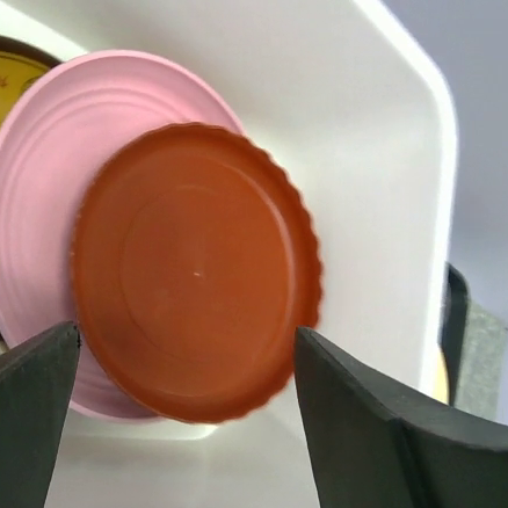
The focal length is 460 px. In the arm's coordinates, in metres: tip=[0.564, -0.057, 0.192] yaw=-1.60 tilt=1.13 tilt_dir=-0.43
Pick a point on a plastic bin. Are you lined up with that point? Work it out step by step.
Plastic bin: pixel (329, 86)
Going straight down, the gripper lands at: (66, 330)
Error right in the image ≈ 0.140 m
Error up in the image ≈ 0.154 m
Image right, in the arm's axes = (cos(yaw), sin(yaw)) = (cos(-1.60), sin(-1.60)) = (-0.029, -1.000)
Image up, in the arm's axes = (-sin(yaw), cos(yaw)) = (1.000, -0.029)
Move = error right · image right + error up · image up = 0.140 · (-0.029, -1.000) + 0.154 · (1.000, -0.029) = (0.150, -0.144) m
New position = tip + move = (0.564, -0.057) + (0.150, -0.144) = (0.714, -0.201) m
Length of the move = √(0.150² + (-0.144)²) = 0.208 m
Lined up (within 0.02 m)? 0.208 ≥ 0.02, so no
